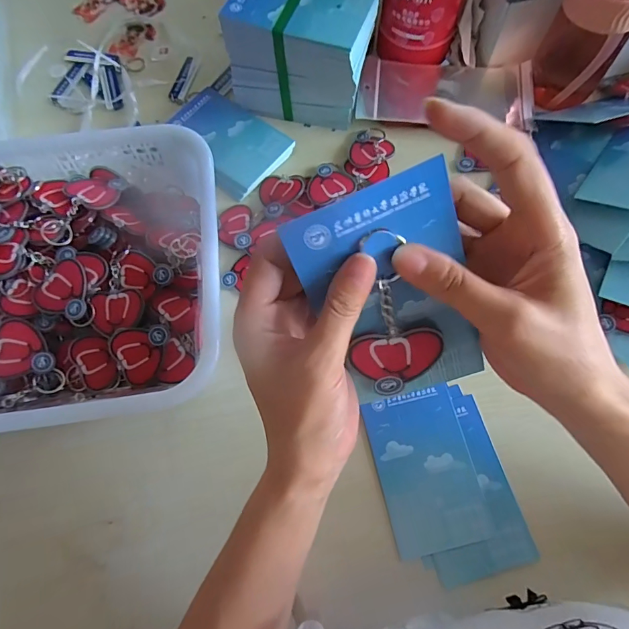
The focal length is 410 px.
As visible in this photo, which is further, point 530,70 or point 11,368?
point 530,70

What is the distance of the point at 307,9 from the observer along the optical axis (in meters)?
0.398

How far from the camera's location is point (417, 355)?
22.8 centimetres

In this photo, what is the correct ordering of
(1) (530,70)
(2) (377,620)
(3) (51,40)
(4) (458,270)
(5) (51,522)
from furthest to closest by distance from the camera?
(3) (51,40)
(1) (530,70)
(5) (51,522)
(2) (377,620)
(4) (458,270)

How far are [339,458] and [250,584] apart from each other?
0.087 meters

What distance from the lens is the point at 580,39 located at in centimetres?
44.7

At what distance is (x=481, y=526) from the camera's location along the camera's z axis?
33.7 centimetres

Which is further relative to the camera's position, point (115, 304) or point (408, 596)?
point (115, 304)

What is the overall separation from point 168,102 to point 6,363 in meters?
0.350

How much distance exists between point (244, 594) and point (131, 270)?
0.920 ft

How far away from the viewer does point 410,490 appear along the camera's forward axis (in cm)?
34.9

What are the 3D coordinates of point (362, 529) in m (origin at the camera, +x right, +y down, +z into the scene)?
(0.039, 0.175, 0.336)

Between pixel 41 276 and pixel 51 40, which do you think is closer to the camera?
pixel 41 276

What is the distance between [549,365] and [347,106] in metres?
0.377

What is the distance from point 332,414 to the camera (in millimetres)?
194

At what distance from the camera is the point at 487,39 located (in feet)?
1.572

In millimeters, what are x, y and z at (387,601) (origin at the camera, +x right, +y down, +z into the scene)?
(57, 222, 317)

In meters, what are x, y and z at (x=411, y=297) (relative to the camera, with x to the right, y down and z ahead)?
(0.050, -0.009, 0.213)

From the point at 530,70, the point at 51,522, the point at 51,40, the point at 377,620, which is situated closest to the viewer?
the point at 377,620

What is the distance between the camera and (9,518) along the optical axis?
34.8cm

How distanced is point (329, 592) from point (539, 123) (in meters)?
0.500

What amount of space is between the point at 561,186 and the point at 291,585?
1.400 feet

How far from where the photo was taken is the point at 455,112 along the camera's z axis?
167 mm
